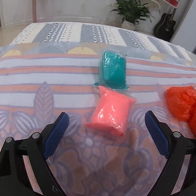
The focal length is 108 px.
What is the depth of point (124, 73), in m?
0.15
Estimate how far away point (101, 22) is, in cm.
138.6
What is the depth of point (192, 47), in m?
1.39
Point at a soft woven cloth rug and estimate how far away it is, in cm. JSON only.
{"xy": [55, 80], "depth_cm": 14.4}
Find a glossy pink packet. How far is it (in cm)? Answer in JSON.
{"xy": [113, 113], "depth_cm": 11.3}
